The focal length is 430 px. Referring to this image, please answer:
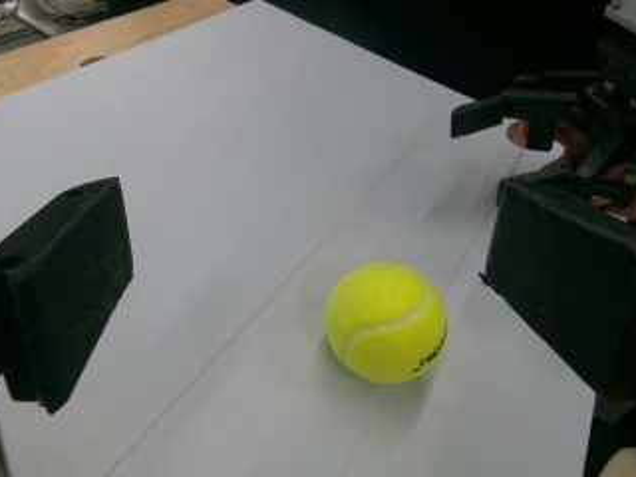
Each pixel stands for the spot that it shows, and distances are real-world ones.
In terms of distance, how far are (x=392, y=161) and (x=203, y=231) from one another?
0.197 meters

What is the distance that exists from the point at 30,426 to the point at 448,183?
0.363 m

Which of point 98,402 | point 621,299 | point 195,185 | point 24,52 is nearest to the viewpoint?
point 621,299

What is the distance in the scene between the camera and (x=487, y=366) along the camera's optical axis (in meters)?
0.286

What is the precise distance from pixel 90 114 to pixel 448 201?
1.053ft

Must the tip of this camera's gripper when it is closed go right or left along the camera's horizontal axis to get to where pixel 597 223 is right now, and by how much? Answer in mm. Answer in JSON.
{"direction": "right", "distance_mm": 53}

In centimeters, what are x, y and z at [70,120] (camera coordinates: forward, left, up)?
(34.6, 20.8, 10.0)

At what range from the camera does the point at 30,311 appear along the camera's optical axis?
0.202 feet

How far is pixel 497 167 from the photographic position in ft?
1.457

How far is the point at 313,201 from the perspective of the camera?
35.1cm

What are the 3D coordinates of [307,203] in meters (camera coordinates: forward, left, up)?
(0.348, 0.009, 0.028)

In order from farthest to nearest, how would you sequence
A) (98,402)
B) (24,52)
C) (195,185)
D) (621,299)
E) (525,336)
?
1. (24,52)
2. (195,185)
3. (525,336)
4. (98,402)
5. (621,299)

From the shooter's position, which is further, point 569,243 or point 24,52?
point 24,52

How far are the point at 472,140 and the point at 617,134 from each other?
179 mm

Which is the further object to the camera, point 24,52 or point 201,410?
point 24,52

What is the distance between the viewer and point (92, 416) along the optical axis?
0.685ft

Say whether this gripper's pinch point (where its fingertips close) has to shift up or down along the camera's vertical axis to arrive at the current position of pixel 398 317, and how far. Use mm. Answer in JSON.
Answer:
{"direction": "down", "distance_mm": 44}

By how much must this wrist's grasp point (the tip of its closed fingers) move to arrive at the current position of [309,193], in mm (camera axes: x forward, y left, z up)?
(248, 4, 32)

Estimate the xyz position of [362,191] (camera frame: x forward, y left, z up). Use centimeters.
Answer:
(37.4, -3.7, 4.0)

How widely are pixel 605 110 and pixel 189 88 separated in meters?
0.344

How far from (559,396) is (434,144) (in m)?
0.257

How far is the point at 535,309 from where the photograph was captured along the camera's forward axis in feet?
0.301

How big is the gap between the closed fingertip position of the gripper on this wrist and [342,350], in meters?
0.144

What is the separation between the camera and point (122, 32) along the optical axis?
0.499 meters

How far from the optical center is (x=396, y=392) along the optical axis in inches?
10.24

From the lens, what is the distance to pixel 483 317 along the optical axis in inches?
12.35

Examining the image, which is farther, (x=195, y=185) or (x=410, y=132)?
(x=410, y=132)
